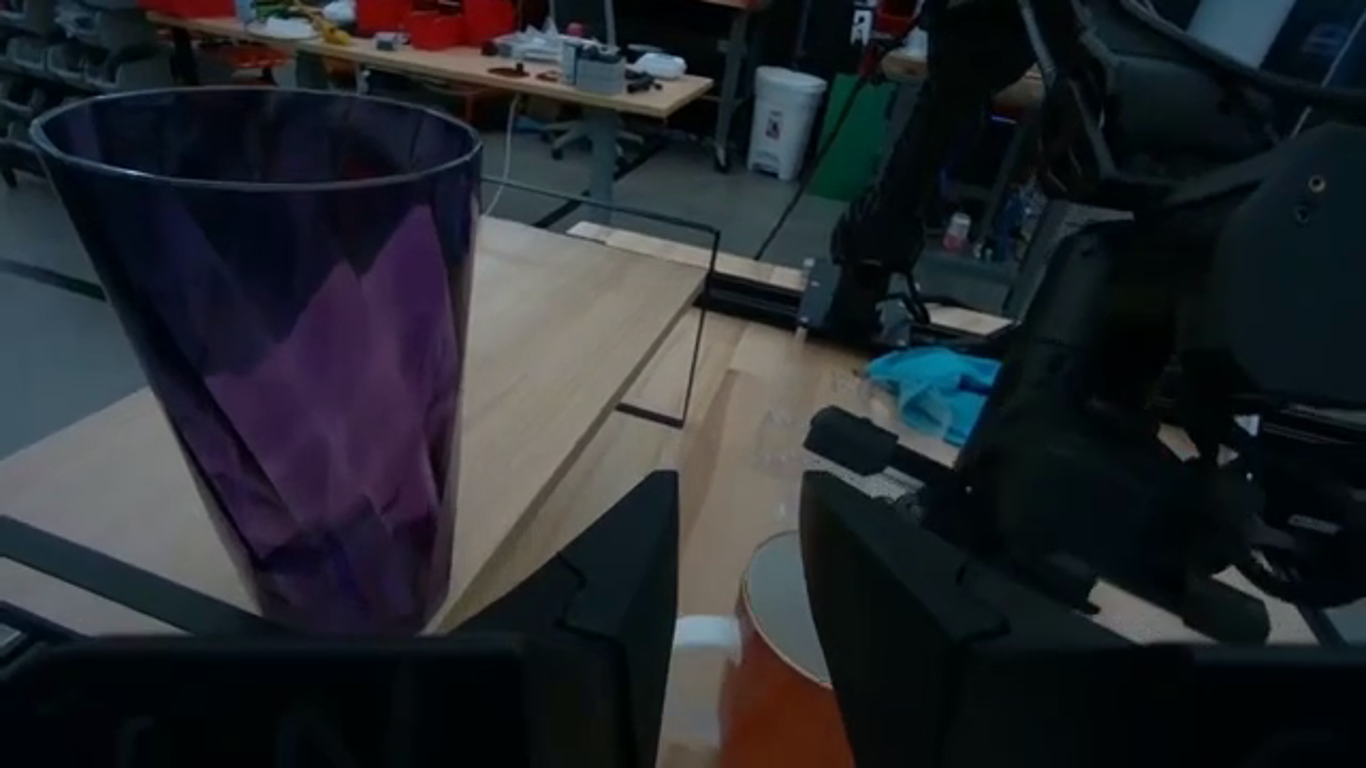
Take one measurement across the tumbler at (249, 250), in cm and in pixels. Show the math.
Physical size ≈ 13.4 cm
Opposite edges: (228, 547), (261, 87)
Apparent size = sqrt((261 - 228)^2 + (547 - 87)^2) = 461 px
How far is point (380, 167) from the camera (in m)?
0.212
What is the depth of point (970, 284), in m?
3.043
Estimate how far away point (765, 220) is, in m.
3.596
